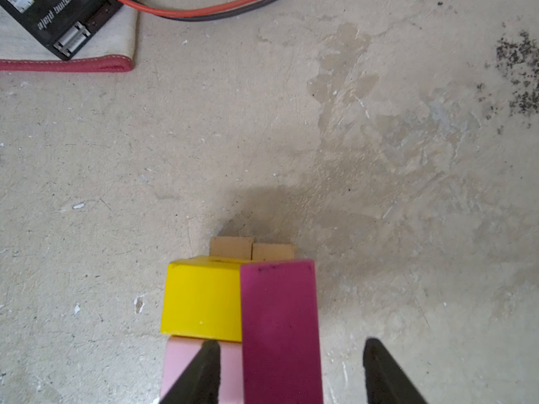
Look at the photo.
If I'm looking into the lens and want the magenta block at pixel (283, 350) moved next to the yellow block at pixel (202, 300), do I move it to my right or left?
right

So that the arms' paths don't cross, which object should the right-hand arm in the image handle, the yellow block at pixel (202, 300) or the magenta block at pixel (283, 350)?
the magenta block

